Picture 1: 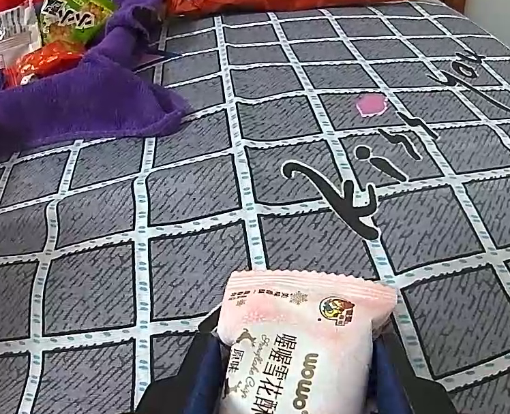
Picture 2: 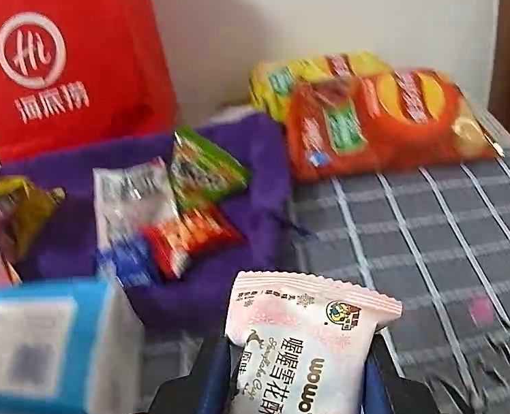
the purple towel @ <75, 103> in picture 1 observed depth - 7.8 inches.
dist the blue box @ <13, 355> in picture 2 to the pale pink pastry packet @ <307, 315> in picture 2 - 7.5 inches.
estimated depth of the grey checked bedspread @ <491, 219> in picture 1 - 5.6 inches.
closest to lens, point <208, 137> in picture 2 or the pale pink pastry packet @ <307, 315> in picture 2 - The pale pink pastry packet @ <307, 315> in picture 2.
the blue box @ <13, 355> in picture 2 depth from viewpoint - 8.1 inches.
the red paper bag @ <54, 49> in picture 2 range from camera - 14.7 inches.
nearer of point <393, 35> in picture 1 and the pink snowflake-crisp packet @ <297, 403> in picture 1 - The pink snowflake-crisp packet @ <297, 403> in picture 1.
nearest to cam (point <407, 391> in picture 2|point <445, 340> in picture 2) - Point <407, 391> in picture 2.
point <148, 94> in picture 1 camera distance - 8.0 inches.
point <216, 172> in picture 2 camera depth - 13.7 inches.
